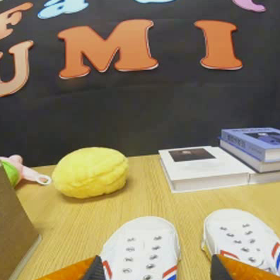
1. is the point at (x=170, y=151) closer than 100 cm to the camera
yes
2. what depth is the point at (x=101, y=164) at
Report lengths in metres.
0.434
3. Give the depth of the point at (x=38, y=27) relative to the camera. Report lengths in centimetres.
80.8
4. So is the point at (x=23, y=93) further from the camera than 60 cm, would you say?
yes
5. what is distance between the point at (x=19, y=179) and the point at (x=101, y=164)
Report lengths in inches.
11.1
